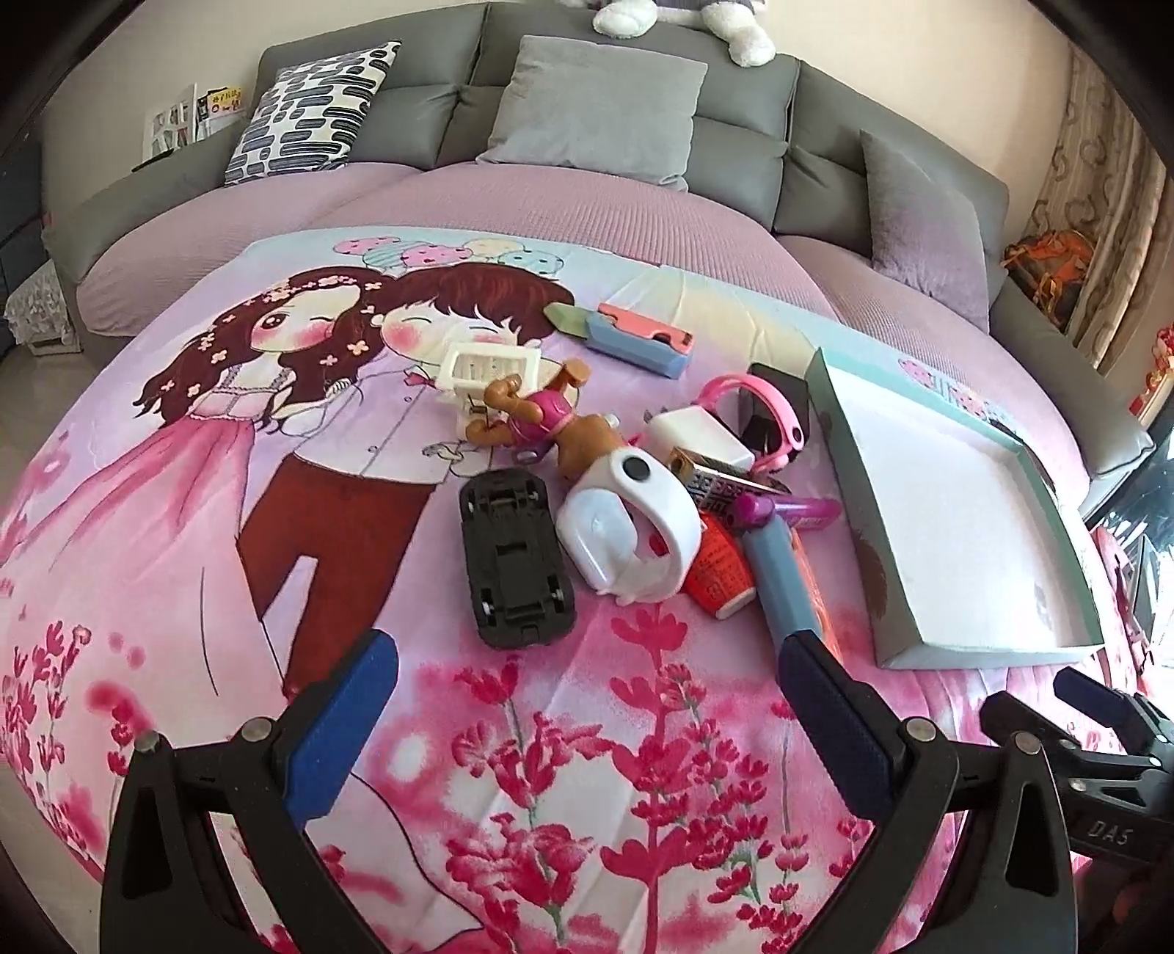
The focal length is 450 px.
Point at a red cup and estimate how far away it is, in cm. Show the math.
Location: (723, 575)
Endpoints: (712, 617), (733, 535)
Span in the image = √((733 − 712)² + (617 − 535)²) = 85 px
True span ≈ 3.5 cm
Distance from the camera = focal length × true span / span in the image = 450 × 3.5 / 85 = 18.5 cm
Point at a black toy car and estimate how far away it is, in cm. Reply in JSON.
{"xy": [516, 558], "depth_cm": 15.5}
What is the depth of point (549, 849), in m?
0.113
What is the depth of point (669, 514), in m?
0.141
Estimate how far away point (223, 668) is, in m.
0.123
